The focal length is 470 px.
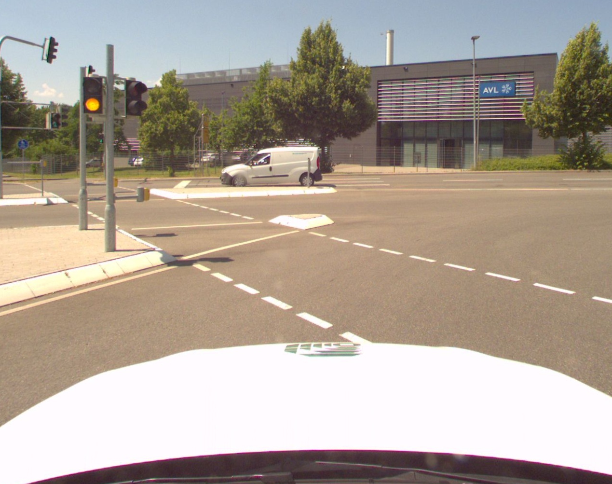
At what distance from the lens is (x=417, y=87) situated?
5049 centimetres

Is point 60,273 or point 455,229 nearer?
point 60,273

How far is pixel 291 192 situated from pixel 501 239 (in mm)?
10312

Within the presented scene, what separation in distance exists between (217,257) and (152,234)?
9.61ft

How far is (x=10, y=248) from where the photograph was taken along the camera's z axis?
7.79m

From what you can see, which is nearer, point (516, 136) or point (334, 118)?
point (334, 118)

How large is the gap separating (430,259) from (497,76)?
47094 millimetres

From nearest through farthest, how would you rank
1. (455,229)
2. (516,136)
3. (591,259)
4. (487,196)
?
(591,259) < (455,229) < (487,196) < (516,136)

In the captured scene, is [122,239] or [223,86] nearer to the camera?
[122,239]

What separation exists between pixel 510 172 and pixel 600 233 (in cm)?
1827

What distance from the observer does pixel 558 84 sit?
2539 centimetres

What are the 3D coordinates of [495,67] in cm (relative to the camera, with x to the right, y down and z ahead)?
(1965, -1771, 4587)

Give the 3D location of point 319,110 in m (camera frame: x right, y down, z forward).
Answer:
(0.85, -7.99, 27.90)

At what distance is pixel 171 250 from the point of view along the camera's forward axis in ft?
27.7

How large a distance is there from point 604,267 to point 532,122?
77.9ft

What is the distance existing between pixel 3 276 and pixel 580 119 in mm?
29567

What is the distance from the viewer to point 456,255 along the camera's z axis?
7971 mm

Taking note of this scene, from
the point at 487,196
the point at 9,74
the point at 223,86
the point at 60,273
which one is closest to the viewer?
the point at 60,273

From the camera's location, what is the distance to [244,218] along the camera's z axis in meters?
12.3

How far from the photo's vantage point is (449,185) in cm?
2196

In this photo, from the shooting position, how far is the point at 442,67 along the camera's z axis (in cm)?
4852

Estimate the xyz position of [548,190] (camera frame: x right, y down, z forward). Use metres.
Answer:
(10.03, -2.12, 18.99)

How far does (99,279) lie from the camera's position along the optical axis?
6.40m
